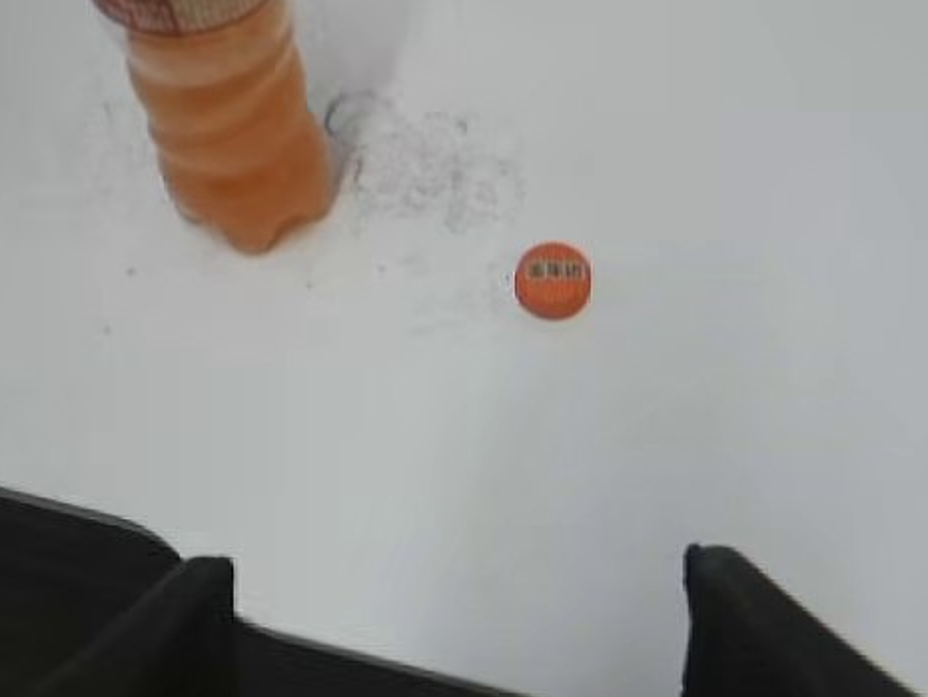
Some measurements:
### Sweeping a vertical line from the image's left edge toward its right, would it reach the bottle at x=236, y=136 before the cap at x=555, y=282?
yes

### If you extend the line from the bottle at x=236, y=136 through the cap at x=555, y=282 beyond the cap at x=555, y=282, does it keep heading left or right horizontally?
right

